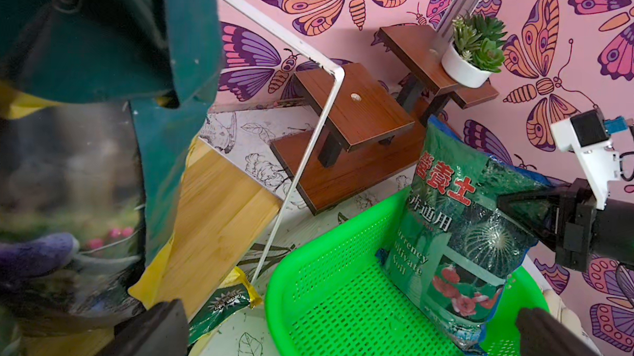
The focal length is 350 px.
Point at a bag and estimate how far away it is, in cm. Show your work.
Position in the image: (459, 247)
Endpoints: (423, 313), (493, 157)
Size in pixels = sqrt((493 - 423)^2 + (313 - 157)^2) = 171 px
Physical size ≈ 23.2 cm
Depth = focal length * physical size / size in pixels = 350 * 23.2 / 171 = 47.5 cm
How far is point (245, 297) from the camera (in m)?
0.368
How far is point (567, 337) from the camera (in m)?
0.080
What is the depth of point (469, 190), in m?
0.432
